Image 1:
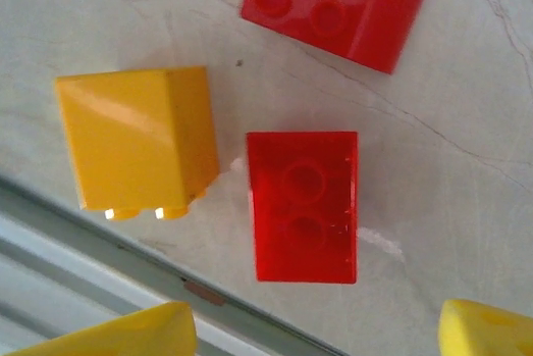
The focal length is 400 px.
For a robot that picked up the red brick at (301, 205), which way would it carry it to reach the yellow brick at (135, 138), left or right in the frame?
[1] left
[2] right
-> [1]
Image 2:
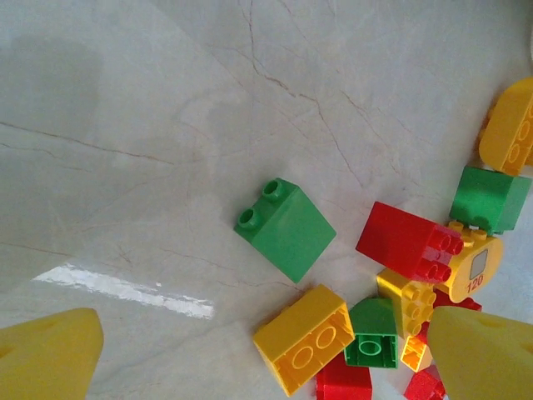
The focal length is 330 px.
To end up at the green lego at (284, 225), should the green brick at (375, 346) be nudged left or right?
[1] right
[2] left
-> [2]
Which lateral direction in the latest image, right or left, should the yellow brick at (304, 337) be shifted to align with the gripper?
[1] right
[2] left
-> [2]
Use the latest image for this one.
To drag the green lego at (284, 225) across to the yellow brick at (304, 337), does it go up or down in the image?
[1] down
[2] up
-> [1]
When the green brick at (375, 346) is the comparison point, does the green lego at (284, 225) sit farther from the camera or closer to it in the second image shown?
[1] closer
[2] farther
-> [1]
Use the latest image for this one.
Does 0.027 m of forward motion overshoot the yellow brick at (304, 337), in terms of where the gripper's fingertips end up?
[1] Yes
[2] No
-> [2]
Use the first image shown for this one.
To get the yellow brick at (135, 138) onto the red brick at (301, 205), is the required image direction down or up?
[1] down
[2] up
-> [1]
